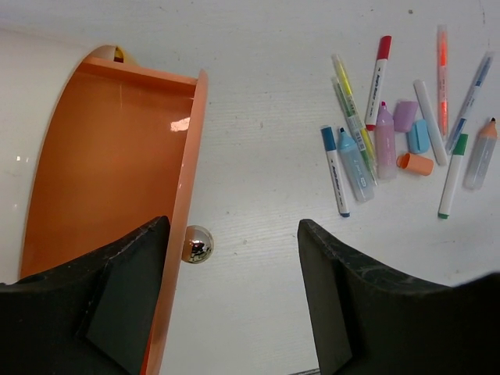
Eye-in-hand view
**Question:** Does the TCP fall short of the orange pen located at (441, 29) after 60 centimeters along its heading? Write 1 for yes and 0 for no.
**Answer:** 0

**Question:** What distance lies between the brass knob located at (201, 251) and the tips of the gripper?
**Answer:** 1.6 inches.

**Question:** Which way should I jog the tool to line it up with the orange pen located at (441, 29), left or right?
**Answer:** Right.

